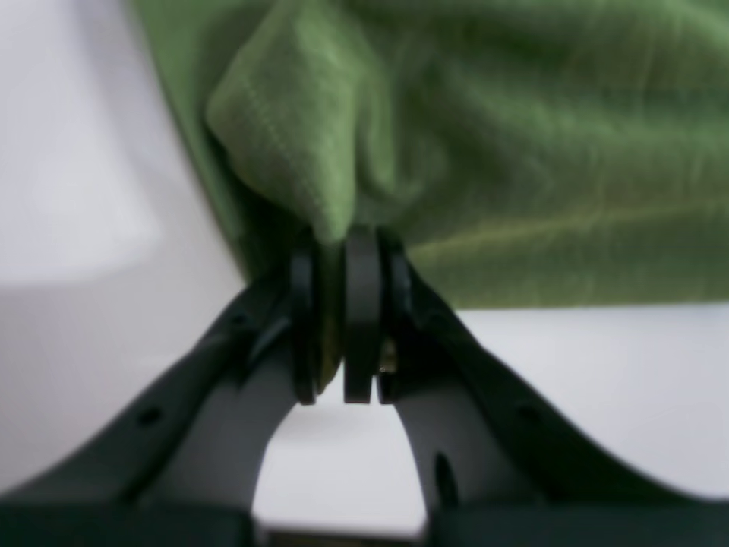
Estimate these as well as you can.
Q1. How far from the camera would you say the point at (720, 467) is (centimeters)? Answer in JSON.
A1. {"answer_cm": 12.6}

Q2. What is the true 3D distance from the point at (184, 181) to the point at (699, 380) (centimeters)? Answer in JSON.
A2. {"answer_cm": 16.2}

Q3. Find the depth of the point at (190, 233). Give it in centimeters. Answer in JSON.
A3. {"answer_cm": 12.5}

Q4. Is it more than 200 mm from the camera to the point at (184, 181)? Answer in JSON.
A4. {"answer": false}

